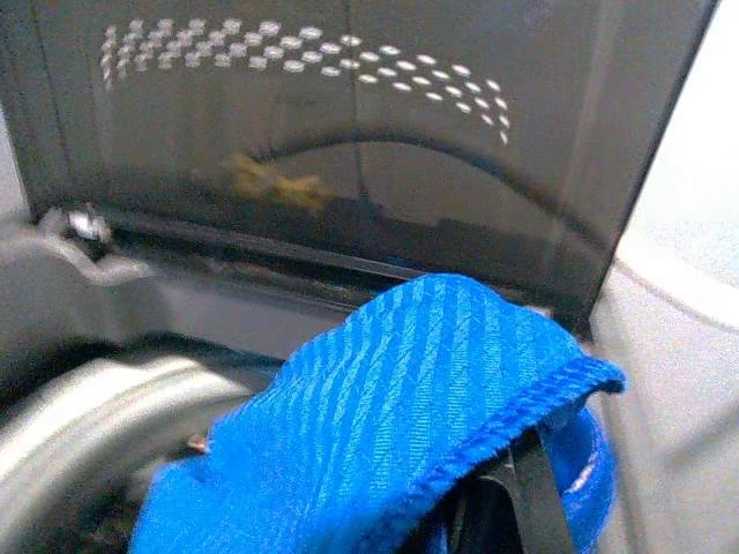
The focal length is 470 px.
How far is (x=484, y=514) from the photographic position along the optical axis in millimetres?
66

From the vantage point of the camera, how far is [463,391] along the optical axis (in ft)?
0.231

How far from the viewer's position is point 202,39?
276 millimetres

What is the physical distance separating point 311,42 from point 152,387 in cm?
32.4

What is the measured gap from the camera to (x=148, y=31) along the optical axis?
0.922 ft

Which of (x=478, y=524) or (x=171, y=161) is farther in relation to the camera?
(x=171, y=161)

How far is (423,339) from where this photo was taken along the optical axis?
0.083m

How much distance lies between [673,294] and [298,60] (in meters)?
0.254

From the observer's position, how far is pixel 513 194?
0.895ft

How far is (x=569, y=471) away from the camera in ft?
0.289

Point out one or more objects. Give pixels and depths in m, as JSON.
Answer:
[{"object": "blue garment", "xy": [393, 427], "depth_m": 0.070}]

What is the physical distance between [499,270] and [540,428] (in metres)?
0.233

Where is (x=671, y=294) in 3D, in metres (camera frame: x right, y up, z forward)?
(0.175, -0.014, 0.266)

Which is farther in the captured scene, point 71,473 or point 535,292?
point 71,473

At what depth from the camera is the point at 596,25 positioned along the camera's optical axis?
0.217 metres

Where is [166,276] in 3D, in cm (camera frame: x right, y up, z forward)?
(-14.9, -0.5, 34.9)

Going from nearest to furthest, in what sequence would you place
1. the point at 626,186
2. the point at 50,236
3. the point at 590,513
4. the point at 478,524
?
1. the point at 478,524
2. the point at 590,513
3. the point at 626,186
4. the point at 50,236

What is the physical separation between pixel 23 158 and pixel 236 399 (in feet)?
0.874
